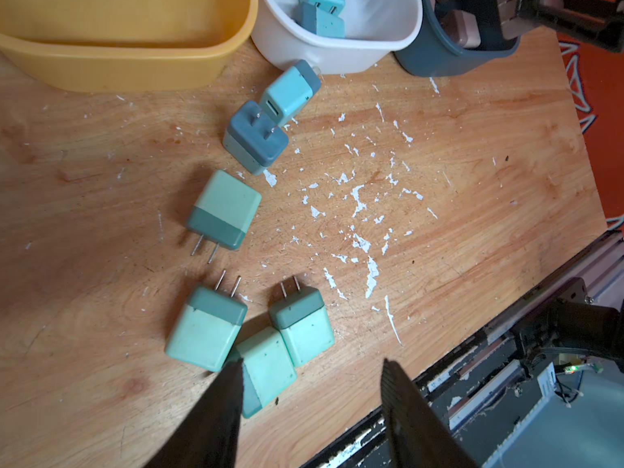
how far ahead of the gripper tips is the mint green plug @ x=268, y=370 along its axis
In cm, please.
6.9
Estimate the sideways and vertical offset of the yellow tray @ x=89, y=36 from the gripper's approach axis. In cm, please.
left 15.6, up 10.9
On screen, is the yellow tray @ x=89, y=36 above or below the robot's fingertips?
above
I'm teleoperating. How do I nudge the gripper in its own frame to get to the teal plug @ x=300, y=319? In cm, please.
left 0.6, down 7.4, forward 9.5
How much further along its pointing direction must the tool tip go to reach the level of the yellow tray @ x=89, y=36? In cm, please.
16.5
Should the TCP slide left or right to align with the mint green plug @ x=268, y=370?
left
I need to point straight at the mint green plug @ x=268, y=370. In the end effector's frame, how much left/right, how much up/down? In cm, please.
left 3.0, down 9.4
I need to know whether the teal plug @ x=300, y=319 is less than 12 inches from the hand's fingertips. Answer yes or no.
yes
